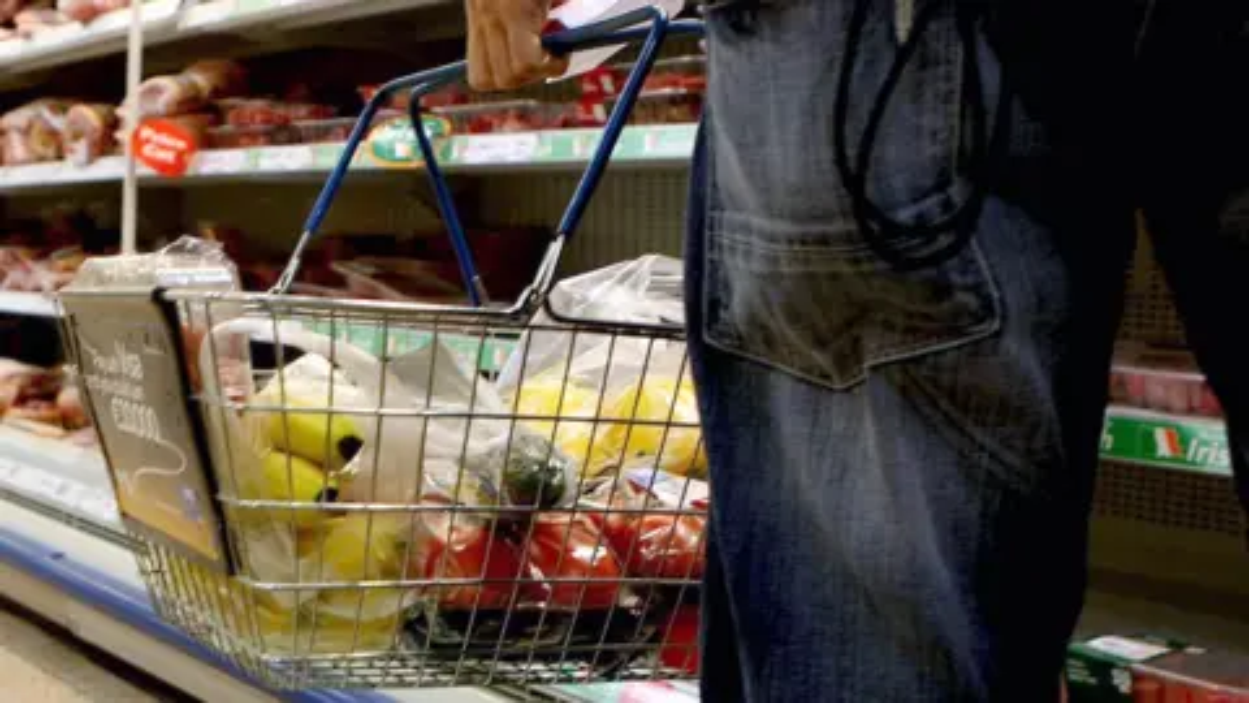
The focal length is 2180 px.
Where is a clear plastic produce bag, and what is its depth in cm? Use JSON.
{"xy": [612, 373], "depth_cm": 162.6}
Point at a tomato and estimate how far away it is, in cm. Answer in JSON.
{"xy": [654, 537], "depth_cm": 142.6}
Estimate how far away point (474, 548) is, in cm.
138.3
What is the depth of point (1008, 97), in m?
1.034
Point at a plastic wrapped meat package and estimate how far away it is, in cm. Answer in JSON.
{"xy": [188, 89], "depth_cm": 346.5}
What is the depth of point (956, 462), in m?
1.047
